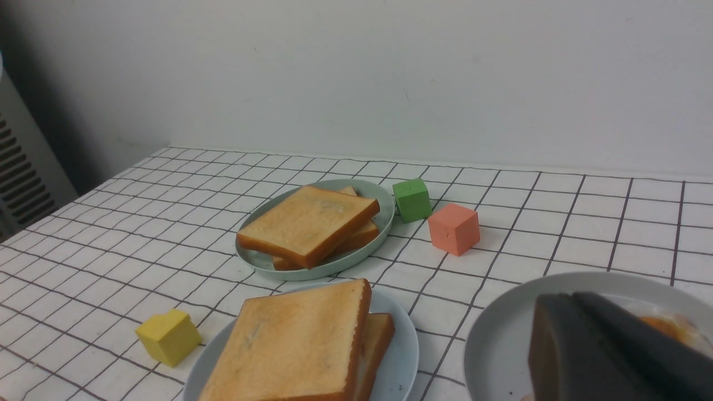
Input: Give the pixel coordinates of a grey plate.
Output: (501, 334)
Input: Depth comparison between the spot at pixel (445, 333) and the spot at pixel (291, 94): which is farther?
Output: the spot at pixel (291, 94)
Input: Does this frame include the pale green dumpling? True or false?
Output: false
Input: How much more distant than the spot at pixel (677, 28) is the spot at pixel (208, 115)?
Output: roughly 16.0 in
